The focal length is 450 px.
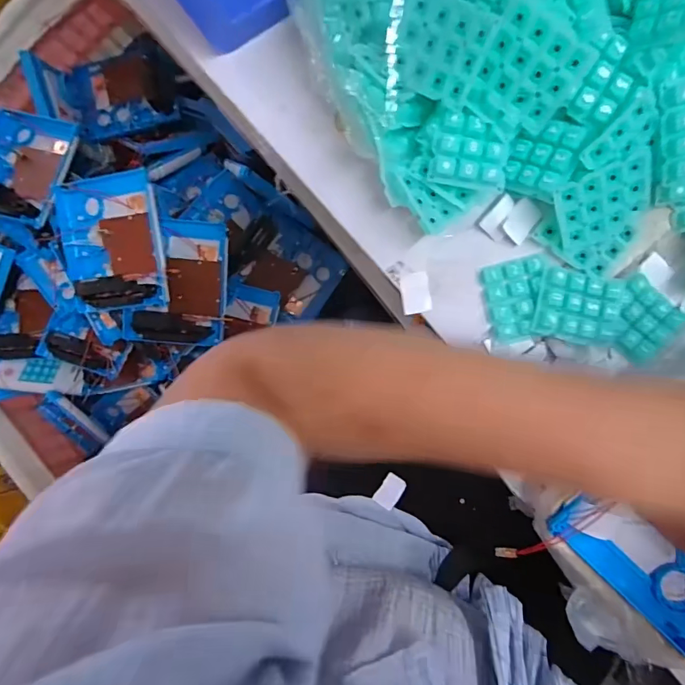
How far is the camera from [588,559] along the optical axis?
289 millimetres

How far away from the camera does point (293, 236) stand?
2.360 feet

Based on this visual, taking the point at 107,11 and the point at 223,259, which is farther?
the point at 107,11

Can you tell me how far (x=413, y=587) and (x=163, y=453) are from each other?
0.570 feet

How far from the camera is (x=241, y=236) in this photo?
0.717 m

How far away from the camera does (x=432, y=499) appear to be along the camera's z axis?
1.289ft

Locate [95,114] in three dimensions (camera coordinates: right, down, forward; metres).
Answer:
(-0.416, -0.384, 0.814)

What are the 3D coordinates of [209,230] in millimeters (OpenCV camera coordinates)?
(-186, -157, 663)

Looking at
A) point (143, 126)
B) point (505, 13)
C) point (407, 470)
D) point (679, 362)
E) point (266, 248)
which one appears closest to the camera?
point (505, 13)

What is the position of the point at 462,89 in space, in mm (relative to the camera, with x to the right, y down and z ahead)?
(74, -153, 278)

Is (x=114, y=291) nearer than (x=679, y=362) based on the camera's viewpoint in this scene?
No

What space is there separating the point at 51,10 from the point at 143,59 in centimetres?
14.0

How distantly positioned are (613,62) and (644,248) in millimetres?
119

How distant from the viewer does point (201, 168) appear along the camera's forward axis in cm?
77.0

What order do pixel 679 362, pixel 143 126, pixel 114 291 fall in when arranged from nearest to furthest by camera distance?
pixel 679 362
pixel 114 291
pixel 143 126

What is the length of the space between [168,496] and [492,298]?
0.245m

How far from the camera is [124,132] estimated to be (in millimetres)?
803

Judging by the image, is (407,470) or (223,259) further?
(223,259)

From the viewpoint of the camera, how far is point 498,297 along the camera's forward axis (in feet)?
1.030

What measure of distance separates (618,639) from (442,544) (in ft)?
0.457

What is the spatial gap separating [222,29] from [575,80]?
0.831ft

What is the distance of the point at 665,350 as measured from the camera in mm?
300

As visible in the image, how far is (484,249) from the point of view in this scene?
0.328 metres
